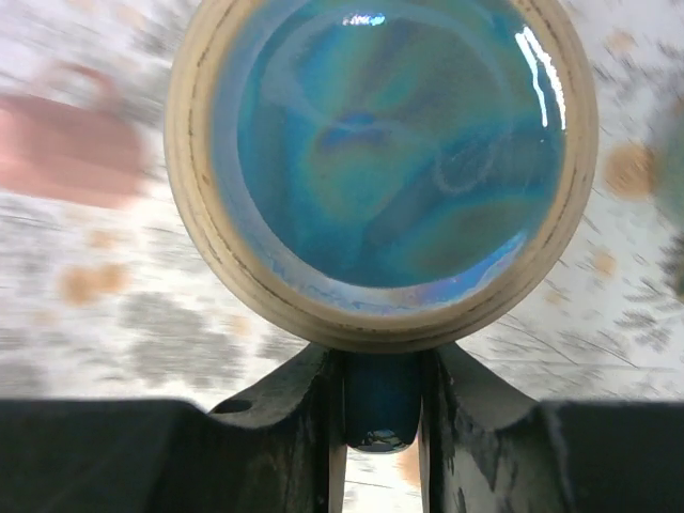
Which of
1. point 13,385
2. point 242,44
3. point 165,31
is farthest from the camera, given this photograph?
point 13,385

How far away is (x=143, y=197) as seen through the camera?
441mm

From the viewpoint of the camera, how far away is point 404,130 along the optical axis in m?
0.084

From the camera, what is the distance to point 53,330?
481mm

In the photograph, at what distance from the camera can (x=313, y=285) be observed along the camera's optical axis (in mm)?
86

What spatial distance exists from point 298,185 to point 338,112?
0.050ft

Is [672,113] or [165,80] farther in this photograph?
[165,80]

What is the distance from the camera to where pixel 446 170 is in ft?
0.273

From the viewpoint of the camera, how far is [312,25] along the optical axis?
84mm

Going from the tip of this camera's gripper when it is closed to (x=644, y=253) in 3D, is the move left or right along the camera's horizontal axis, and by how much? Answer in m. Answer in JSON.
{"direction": "right", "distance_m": 0.197}

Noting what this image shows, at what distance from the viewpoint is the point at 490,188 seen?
0.271 ft

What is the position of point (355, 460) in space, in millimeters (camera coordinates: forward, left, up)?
(377, -12, -167)

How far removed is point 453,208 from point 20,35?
1.851ft

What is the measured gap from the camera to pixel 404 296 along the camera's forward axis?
0.086 metres

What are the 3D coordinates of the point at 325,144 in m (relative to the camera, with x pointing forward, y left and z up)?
(0.086, 0.003, 0.020)

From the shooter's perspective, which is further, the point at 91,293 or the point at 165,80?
the point at 91,293

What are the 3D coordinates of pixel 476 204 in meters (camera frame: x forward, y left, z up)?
(0.083, -0.025, 0.010)

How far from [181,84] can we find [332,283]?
43mm

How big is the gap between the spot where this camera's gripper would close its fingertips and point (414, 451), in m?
0.255

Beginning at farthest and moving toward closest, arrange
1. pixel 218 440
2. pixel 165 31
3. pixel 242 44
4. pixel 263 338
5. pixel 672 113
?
pixel 165 31 → pixel 263 338 → pixel 672 113 → pixel 242 44 → pixel 218 440

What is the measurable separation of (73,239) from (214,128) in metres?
0.454

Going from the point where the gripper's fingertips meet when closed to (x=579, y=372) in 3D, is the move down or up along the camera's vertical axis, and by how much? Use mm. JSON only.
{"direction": "down", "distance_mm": 64}

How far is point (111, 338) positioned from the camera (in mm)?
457

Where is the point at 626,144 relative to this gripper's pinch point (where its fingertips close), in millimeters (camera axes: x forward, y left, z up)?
(155, -185, 98)

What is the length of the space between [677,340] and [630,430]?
1.118ft

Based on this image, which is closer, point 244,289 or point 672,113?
point 244,289

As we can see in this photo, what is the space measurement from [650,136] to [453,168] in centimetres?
29.7
